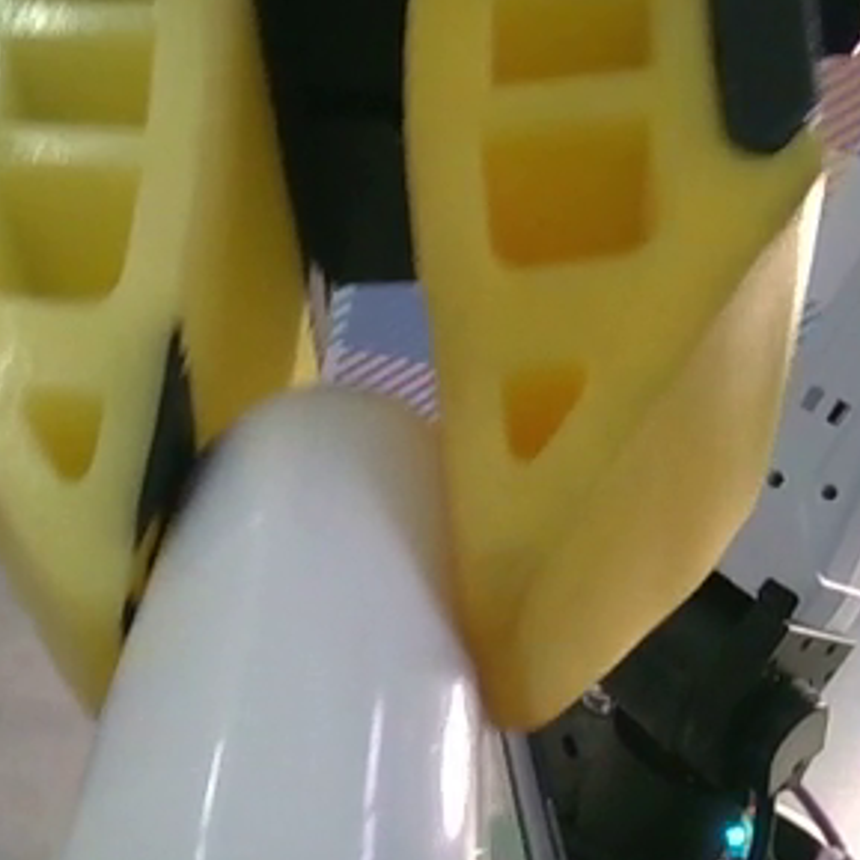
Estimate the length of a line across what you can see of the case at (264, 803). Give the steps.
True size ~ 2.2 cm
Edge pixels: (78, 803), (480, 803)
Size in the image = 480 - 78 = 402 px
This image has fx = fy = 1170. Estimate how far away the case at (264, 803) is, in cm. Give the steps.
Distance = focal length * true size / size in the image = 1170 * 2.2 / 402 = 6.4 cm
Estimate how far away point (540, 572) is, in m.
0.068
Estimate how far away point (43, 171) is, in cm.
8.0
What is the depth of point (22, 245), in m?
0.084
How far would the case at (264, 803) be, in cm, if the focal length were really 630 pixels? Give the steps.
Distance = focal length * true size / size in the image = 630 * 2.2 / 402 = 3.4 cm
